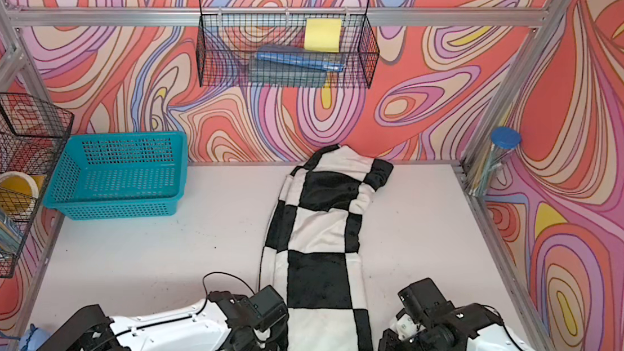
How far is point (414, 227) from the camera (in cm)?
108.4
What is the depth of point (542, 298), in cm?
96.4
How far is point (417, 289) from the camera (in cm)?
68.9
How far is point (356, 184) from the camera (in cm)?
113.1
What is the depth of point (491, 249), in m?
1.057
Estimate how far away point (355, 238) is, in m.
1.052
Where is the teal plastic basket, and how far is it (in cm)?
(150, 178), 119.4 cm
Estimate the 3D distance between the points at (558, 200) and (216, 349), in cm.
81.1
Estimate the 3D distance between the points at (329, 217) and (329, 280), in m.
0.179
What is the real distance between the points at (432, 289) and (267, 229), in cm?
46.1
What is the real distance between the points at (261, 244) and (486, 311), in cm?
54.9
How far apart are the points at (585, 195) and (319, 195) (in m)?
0.564
